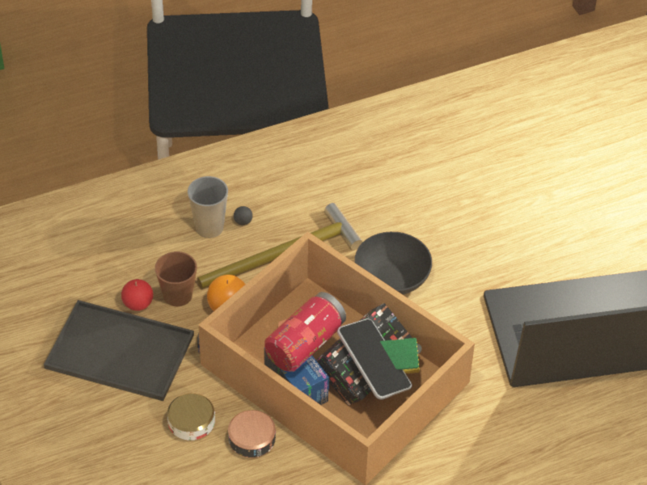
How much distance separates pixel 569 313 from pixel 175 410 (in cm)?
77.7

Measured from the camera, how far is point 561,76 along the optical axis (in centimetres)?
379.2

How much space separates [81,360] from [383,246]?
62.9 cm

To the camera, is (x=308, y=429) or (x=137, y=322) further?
(x=137, y=322)

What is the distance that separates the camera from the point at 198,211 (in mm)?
3406

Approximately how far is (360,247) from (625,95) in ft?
2.46

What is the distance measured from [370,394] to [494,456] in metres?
0.26

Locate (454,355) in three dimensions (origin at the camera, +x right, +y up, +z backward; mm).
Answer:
(235, -202, -3146)

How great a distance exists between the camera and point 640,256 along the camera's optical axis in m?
3.46

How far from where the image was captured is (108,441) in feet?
10.35

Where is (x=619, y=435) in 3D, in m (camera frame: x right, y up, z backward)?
(0.535, -0.349, -3.185)

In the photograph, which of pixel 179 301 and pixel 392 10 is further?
pixel 392 10

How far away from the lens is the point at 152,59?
440.2 cm

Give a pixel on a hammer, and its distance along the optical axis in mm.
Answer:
(276, 251), 3423 mm

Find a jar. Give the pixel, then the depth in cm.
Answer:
[305, 331], 313.1 cm

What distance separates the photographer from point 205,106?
14.100ft

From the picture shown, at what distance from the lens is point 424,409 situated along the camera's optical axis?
3141 millimetres

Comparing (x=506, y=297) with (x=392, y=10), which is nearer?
(x=506, y=297)

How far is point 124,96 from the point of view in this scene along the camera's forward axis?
496.6 cm
